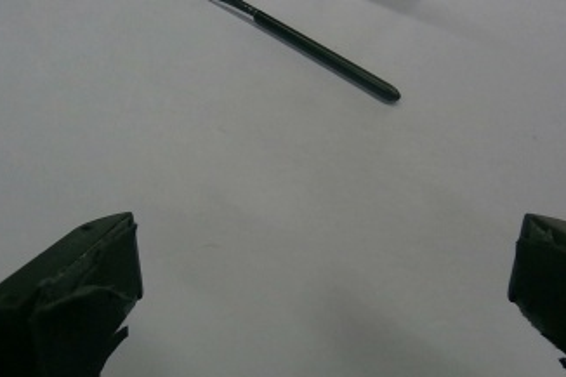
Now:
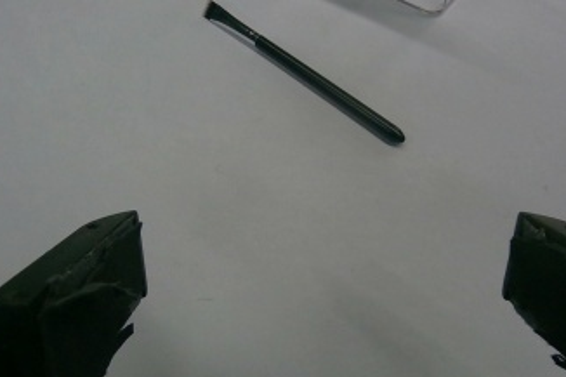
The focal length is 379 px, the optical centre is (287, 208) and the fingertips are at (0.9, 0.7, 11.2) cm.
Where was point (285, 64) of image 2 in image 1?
[283, 35]
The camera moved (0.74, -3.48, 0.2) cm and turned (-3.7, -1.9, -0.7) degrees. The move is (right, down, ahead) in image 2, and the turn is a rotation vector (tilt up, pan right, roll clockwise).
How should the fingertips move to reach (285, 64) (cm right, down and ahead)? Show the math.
Match in image 1: (283, 35)
Lens distortion: small
Without the rotation = (283, 35) rotated by (3.7, 1.9, 0.7) degrees = (298, 4)
Parallax in y = 4 - 64 = -60 px
Pixels from centre = 4 - 208 = -204 px
Depth = (focal length × move down - pixels from centre × move ahead) / parallax = (379 × (-3.48) - (-204) × 0.2) / (-60) = (-1318.92 - (-40.8)) / (-60) = -1278.12 / (-60) = 21.3 cm
Right of the camera = (x - centre x) × depth / focal length = (285 - 287) × 21.3 / 379 = -0.1 cm
Down from the camera = (y - centre y) × depth / focal length = (64 - 208) × 21.3 / 379 = -8.1 cm
Offset = (right, down, depth) - fingertips = (-0.1, -8.1, 21.3) - (0.9, 0.7, 11.2) = (-1.0, -8.8, 10.1) cm
Between the fingers? no
